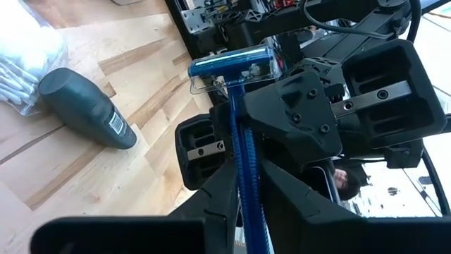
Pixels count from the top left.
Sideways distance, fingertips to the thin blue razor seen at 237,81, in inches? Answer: 0.2 inches to the left
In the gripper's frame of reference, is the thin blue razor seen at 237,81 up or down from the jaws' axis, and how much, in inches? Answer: 1.6 inches up
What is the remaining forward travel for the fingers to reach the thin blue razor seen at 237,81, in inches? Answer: ~0.3 inches
